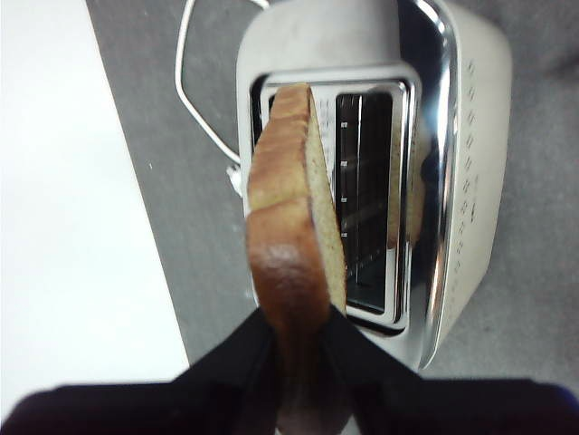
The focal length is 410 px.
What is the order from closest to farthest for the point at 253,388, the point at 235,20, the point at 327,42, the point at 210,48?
the point at 253,388, the point at 327,42, the point at 235,20, the point at 210,48

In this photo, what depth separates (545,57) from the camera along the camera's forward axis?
0.33 meters

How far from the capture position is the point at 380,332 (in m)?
0.27

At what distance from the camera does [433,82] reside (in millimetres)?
213

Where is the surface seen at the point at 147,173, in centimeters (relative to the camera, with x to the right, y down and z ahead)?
(-24.2, -7.3, 67.2)

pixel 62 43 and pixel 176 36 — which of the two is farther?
pixel 62 43

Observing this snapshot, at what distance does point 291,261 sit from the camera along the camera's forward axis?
93mm

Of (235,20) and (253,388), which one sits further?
(235,20)

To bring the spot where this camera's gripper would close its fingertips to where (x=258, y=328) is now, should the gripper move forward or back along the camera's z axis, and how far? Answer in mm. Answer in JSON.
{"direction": "back", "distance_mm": 22}

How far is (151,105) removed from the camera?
62.1 cm

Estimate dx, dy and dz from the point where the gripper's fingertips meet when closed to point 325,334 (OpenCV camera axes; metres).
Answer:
(0.006, -0.002, -0.024)

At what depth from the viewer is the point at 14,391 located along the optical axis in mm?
548

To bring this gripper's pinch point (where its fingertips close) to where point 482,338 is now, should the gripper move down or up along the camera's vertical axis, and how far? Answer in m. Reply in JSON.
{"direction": "down", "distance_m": 0.094}

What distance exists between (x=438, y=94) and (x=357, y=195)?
0.09 m

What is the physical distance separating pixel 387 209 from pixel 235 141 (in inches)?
13.34

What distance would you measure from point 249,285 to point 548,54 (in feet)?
1.49

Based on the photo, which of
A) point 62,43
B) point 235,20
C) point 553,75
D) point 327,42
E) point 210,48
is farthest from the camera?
point 62,43

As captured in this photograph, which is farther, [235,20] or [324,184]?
[235,20]

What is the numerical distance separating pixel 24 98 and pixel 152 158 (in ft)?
0.60

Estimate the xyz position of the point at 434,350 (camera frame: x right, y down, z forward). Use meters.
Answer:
(0.088, 0.084, 0.262)

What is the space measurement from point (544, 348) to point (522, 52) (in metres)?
0.27

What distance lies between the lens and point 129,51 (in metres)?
0.62

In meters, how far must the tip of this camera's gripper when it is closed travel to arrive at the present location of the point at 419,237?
0.14

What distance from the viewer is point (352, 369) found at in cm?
8.2

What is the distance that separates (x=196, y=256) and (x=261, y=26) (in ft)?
1.51

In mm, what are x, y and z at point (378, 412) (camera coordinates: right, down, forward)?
(12, 29, 61)

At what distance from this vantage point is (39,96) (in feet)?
1.92
